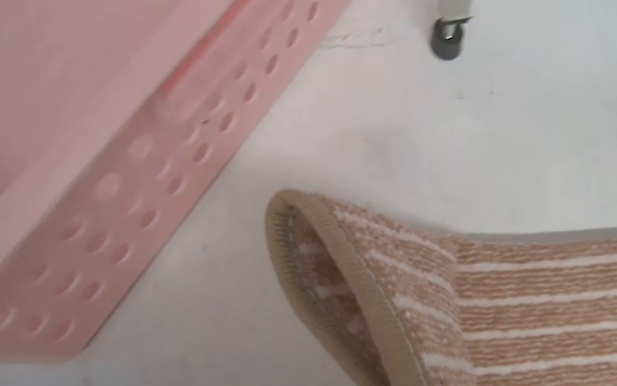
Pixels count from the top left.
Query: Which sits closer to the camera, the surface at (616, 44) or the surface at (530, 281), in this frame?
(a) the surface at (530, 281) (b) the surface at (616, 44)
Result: (a) the surface at (530, 281)
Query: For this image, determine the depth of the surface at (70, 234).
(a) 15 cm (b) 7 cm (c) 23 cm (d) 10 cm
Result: (a) 15 cm
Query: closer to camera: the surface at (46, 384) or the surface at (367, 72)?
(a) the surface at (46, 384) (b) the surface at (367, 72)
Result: (a) the surface at (46, 384)
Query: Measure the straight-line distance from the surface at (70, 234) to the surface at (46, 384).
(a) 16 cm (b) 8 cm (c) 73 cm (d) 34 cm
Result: (b) 8 cm
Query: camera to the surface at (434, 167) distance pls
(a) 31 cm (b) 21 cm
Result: (b) 21 cm
